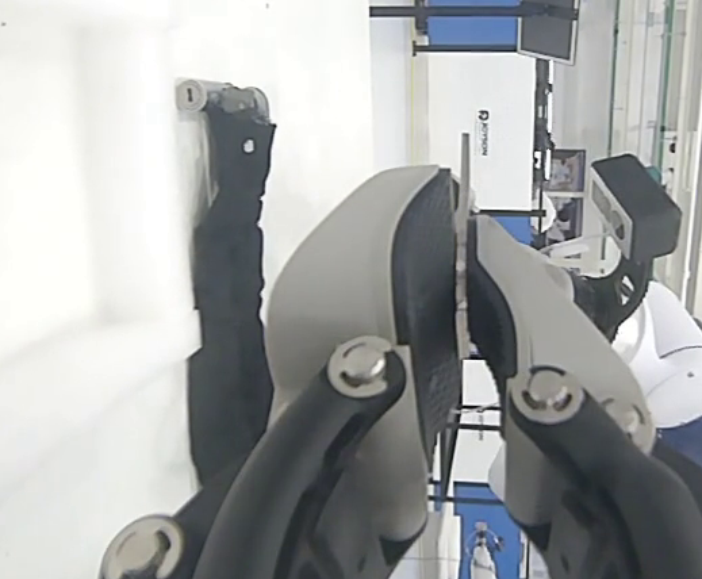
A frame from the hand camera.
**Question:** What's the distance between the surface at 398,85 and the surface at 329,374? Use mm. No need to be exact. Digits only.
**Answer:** 4247

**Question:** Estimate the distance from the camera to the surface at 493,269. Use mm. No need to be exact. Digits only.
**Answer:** 117

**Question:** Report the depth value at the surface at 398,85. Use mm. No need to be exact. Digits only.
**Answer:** 4117

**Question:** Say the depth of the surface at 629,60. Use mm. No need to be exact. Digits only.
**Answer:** 5468

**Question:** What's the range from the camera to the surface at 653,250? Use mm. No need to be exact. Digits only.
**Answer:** 348

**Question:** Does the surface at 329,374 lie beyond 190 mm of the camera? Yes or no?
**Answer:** no

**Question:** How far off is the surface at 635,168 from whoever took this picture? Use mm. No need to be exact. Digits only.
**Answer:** 363

